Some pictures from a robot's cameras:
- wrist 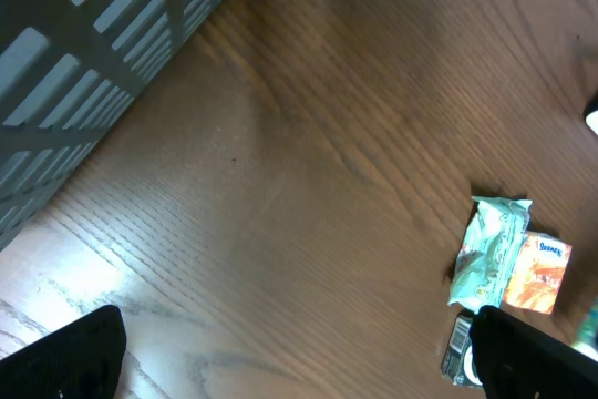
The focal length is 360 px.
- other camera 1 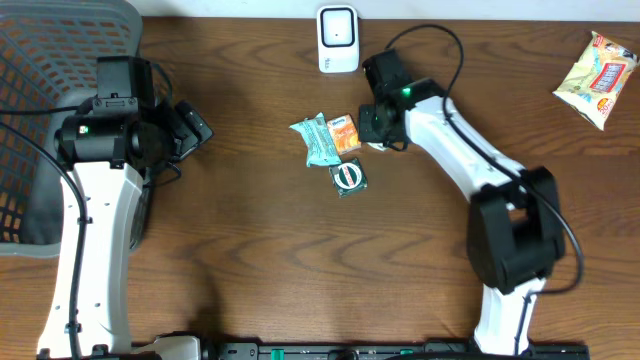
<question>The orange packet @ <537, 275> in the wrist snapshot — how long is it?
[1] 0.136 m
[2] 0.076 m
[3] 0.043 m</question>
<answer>2</answer>
